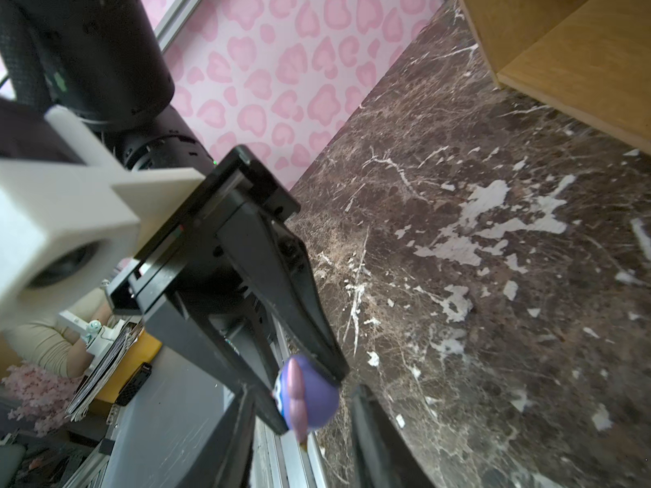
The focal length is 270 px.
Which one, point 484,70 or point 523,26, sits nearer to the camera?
point 523,26

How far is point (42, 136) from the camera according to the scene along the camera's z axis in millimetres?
59

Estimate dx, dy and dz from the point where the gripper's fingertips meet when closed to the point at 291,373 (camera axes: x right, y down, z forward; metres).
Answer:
(-0.006, -0.003, 0.012)

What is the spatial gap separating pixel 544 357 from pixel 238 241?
0.676 ft

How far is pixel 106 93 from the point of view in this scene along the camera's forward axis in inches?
4.67

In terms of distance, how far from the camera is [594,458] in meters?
0.155

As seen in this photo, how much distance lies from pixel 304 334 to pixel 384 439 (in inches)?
1.98

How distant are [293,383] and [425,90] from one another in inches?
20.67

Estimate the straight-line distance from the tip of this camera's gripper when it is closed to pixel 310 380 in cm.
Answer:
1.5

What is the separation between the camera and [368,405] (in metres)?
0.083

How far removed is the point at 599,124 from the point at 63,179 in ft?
1.103

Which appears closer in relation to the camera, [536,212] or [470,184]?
[536,212]

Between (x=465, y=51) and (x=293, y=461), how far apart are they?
60.4 centimetres

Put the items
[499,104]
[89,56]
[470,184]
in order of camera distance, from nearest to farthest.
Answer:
[89,56] < [470,184] < [499,104]

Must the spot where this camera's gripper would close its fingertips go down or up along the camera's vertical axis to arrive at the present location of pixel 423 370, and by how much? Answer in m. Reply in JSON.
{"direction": "down", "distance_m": 0.047}

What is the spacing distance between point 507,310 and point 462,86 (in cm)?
34.3

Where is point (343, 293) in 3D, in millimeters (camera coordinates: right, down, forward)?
(21, 59, 350)

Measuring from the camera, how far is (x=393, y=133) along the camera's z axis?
0.491 m

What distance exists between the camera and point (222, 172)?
121 mm

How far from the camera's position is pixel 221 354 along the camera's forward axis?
0.378 ft

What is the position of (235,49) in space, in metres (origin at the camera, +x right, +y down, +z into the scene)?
(-0.203, -0.404, 0.593)

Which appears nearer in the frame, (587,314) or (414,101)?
(587,314)

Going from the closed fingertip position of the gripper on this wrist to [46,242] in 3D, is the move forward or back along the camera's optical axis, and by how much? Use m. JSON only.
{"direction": "back", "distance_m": 0.046}

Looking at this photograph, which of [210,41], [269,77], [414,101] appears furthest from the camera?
[269,77]

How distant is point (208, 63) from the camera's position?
1.919 ft

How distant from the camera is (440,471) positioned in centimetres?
19.1

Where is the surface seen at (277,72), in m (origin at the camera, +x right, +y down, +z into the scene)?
(-0.116, -0.378, 0.639)
